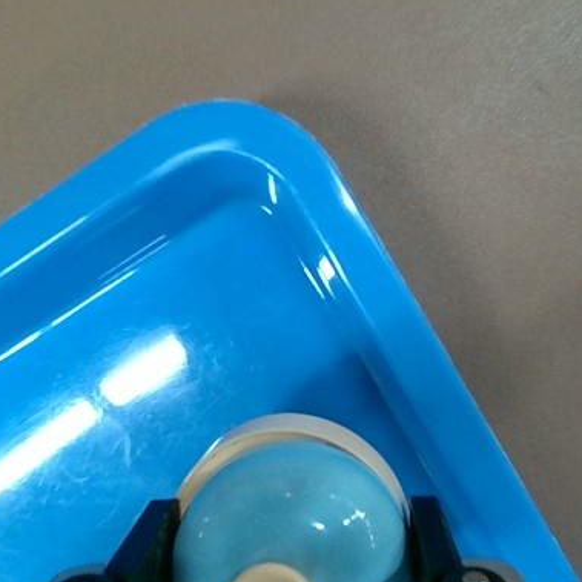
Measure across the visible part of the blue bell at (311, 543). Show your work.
Real span ≈ 5.3 cm
Endpoints: (175, 543), (406, 543)
Apparent span = 406 − 175 = 231 px
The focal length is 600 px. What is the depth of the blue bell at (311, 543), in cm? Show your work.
Depth = focal length × real span / apparent span = 600 × 5.3 / 231 = 13.8 cm
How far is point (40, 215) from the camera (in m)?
0.163
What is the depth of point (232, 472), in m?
0.139
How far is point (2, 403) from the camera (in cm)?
20.3
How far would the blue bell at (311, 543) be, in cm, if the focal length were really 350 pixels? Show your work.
Depth = focal length × real span / apparent span = 350 × 5.3 / 231 = 8.0 cm
